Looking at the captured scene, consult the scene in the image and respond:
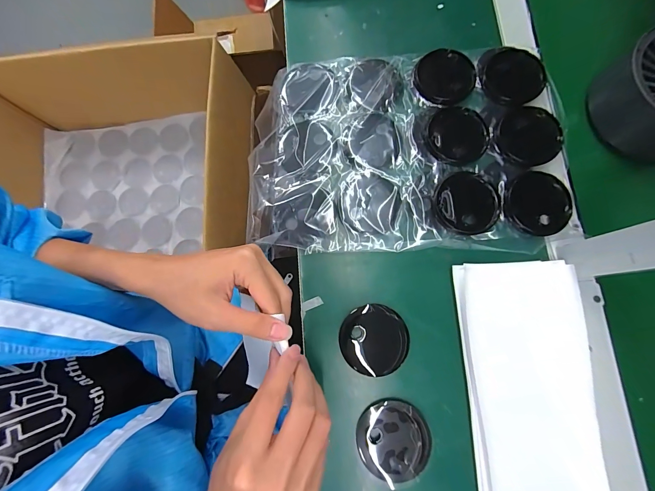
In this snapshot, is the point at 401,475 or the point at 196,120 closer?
the point at 401,475

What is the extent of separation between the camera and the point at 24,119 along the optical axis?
729mm

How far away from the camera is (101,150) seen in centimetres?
82.0

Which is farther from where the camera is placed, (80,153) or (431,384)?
(80,153)

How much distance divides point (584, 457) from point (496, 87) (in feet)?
1.676

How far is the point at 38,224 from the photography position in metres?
0.328

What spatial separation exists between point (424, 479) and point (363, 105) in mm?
439

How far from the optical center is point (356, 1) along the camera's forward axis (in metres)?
0.443

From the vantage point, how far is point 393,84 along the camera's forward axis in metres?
0.406

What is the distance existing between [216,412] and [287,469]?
0.269 metres

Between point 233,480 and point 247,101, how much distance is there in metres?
0.699

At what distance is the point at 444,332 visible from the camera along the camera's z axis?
357 mm

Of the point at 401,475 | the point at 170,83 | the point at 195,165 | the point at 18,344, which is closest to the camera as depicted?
the point at 18,344

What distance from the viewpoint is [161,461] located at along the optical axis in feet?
0.965

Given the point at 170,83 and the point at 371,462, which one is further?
the point at 170,83

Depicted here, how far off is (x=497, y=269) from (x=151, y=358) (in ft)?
1.463

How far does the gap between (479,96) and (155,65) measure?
0.660 metres

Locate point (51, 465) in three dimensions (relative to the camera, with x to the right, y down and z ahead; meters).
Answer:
(-0.184, 0.147, 0.207)

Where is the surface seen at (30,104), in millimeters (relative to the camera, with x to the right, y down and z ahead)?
(-706, -335, 734)

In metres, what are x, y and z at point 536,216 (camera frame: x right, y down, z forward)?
(0.248, -0.035, 0.367)

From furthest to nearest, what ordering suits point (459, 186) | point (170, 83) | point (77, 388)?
1. point (170, 83)
2. point (459, 186)
3. point (77, 388)

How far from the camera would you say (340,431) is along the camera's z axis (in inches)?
13.34

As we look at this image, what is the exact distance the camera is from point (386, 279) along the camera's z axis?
369 millimetres
